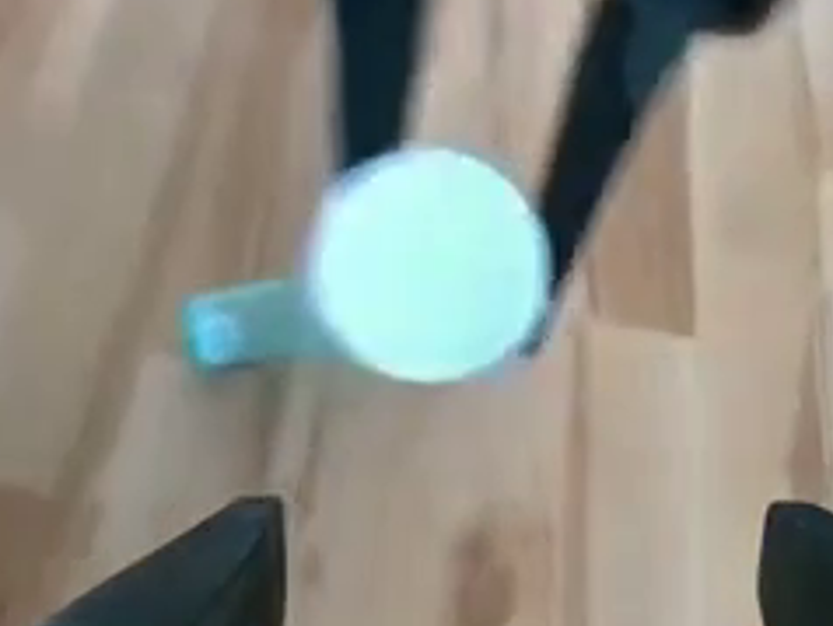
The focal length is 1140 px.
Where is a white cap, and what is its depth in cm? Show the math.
Pixel: (428, 243)
Edges: (402, 379), (459, 152)
Size in the image = sqrt((459 - 402)^2 + (379 - 152)^2) = 234 px
Physical size ≈ 2.8 cm
Depth = focal length * physical size / size in the image = 1140 * 2.8 / 234 = 13.6 cm
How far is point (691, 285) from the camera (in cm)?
39.9
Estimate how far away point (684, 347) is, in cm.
38.4
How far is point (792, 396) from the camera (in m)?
0.384
